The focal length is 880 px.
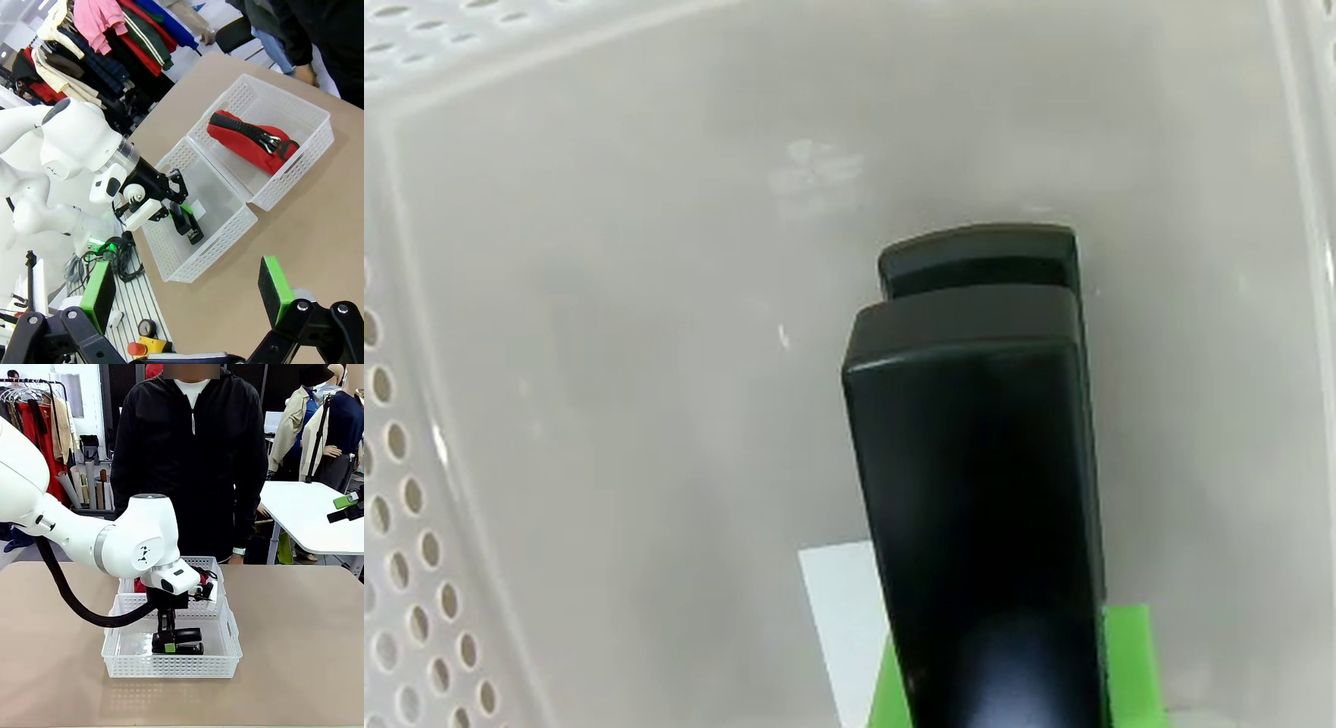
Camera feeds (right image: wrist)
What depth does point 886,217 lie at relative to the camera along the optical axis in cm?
15.8

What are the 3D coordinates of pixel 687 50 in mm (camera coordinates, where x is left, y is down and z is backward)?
(31, -58, -156)

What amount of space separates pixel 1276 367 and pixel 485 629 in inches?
6.91

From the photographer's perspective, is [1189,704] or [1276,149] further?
[1189,704]

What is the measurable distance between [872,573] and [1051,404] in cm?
8.6

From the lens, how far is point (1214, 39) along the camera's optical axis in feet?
0.468

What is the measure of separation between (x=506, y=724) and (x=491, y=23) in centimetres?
14.8

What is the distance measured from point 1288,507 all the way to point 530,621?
0.535 ft

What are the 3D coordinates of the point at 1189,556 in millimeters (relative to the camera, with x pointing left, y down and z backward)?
(-66, 37, -161)

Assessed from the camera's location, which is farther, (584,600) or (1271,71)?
(584,600)

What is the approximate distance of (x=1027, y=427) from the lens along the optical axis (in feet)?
0.314

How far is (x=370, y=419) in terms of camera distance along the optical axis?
0.531 feet

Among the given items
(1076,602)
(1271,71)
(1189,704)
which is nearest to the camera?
(1076,602)

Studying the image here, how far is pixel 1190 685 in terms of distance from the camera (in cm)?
16.6

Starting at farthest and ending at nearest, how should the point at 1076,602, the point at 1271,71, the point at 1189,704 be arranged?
the point at 1189,704
the point at 1271,71
the point at 1076,602

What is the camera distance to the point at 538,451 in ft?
0.577

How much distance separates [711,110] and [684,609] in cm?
10.0

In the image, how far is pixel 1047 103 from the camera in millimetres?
150

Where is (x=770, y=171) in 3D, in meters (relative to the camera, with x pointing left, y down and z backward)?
(0.015, -0.035, -0.159)

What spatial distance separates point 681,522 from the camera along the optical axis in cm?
17.4

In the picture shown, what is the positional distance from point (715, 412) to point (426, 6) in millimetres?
92

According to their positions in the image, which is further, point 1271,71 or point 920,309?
point 1271,71

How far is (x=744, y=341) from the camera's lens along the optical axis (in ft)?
0.543
